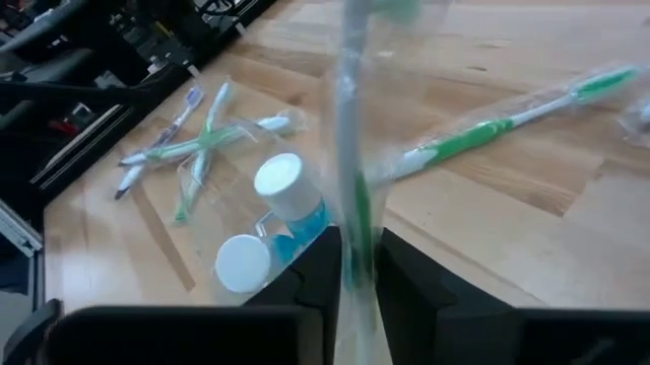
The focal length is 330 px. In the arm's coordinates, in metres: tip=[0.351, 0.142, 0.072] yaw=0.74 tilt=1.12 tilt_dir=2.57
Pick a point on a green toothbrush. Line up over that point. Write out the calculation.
Green toothbrush: pixel (607, 82)
Going straight down, the gripper lands at: (425, 318)
Error right in the picture ≈ 0.131 m
Error up in the picture ≈ 0.114 m
Picture right, in the arm's axes = (cos(yaw), sin(yaw)) = (cos(0.74), sin(0.74)) = (0.738, 0.674)
Picture up, in the arm's axes = (-sin(yaw), cos(yaw)) = (-0.674, 0.738)
Move = error right × picture right + error up × picture up = 0.131 × (0.738, 0.674) + 0.114 × (-0.674, 0.738) = (0.020, 0.172) m
New position = tip + move = (0.351, 0.142) + (0.020, 0.172) = (0.371, 0.314) m
Length of the move = √(0.020² + 0.172²) = 0.173 m
Lined up already (within 0.02 m)? 0.173 ≥ 0.02, so no
